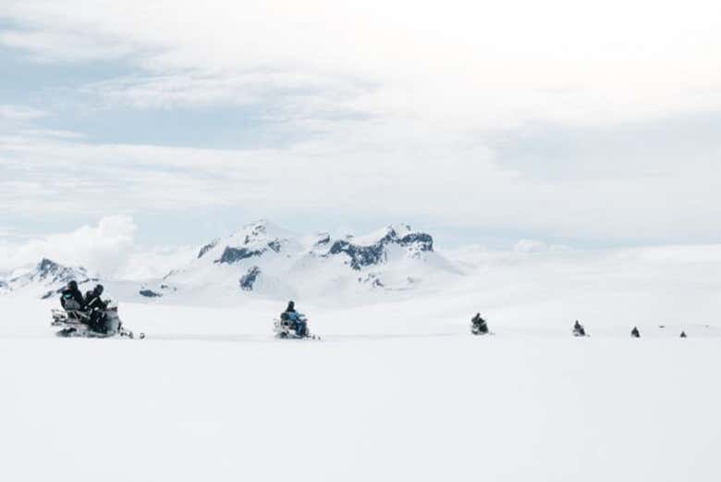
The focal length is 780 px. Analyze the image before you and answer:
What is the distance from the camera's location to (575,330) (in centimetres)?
7394

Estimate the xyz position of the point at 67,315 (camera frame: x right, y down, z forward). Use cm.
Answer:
(-1556, 393, 4134)

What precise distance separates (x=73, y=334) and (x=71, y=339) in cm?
949

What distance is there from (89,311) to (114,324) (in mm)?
1476

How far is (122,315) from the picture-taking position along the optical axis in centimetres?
6831

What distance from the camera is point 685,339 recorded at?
33812mm

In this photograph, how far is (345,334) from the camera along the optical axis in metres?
59.1

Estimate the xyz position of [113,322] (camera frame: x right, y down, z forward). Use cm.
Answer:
(-1343, 442, 4222)

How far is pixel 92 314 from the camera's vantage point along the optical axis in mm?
41750

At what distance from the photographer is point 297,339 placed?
43.6m

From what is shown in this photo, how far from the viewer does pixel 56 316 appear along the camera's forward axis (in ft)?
134

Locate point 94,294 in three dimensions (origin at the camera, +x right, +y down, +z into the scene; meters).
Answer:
(-14.52, 2.93, 42.47)

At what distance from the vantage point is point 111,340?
2878cm

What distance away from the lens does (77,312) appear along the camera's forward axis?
41250 mm
